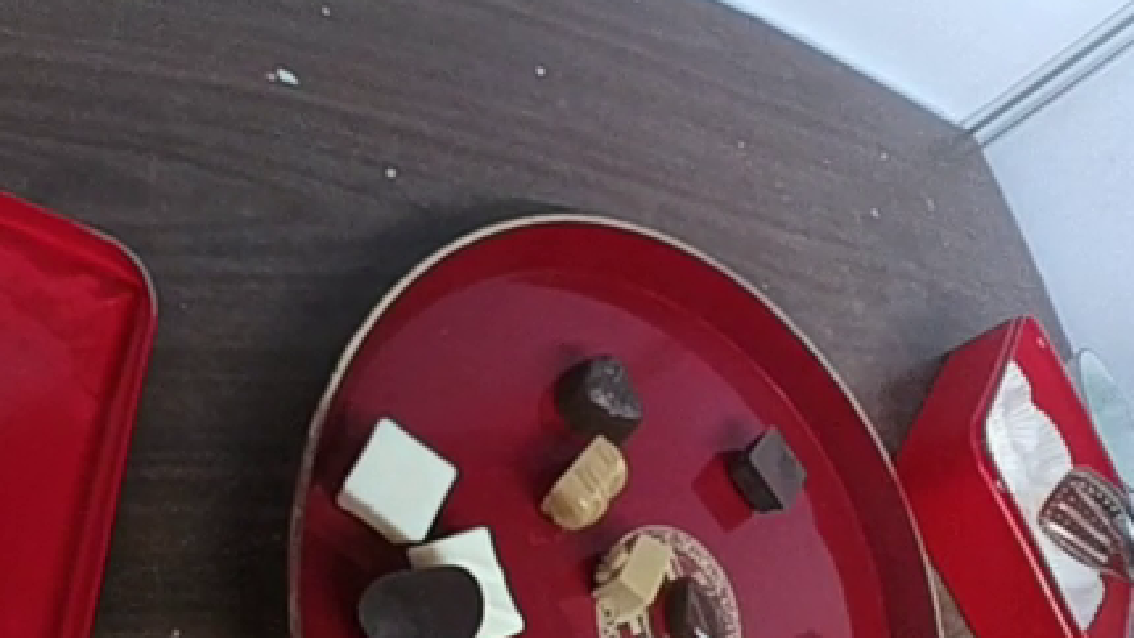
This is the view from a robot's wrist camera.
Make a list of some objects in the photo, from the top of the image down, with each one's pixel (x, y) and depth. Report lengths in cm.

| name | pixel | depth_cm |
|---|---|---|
| dark chocolate | [597, 396] | 30.5 |
| white paper towel | [1029, 454] | 48.2 |
| dark chocolate | [766, 473] | 33.5 |
| caramel colored chocolate | [597, 473] | 28.6 |
| white chocolate | [396, 486] | 24.8 |
| caramel colored chocolate | [634, 573] | 27.9 |

